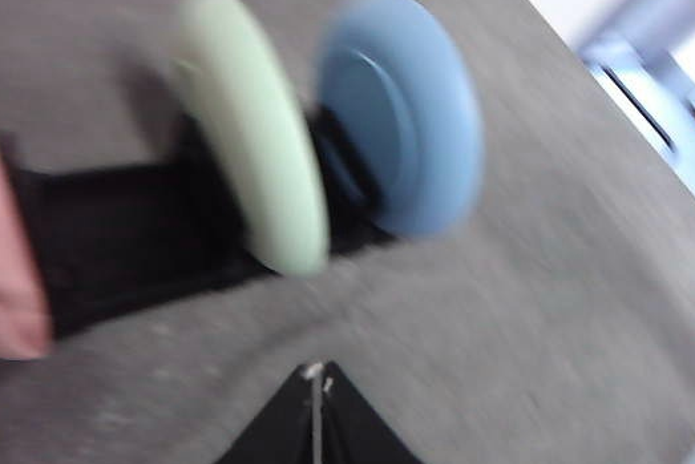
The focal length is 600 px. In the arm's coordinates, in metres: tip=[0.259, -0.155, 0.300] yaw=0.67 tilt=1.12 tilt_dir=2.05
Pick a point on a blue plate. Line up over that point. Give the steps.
Blue plate: at (394, 79)
Going straight down, the gripper lands: below the picture
Offset right in the picture ≈ 0.088 m
Offset up in the picture ≈ 0.276 m
Picture right, in the arm's axes = (cos(yaw), sin(yaw)) = (cos(0.67), sin(0.67)) = (0.784, 0.621)
Picture up, in the arm's axes = (-sin(yaw), cos(yaw)) = (-0.621, 0.784)
Move = offset right × picture right + offset up × picture up = 0.088 × (0.784, 0.621) + 0.276 × (-0.621, 0.784) = (-0.102, 0.271) m
New position = tip + move = (0.259, -0.155) + (-0.102, 0.271) = (0.157, 0.116) m
Distance to move = √((-0.102)² + 0.271²) = 0.290 m
Lined up already (within 0.02 m)? 0.290 ≥ 0.02, so no
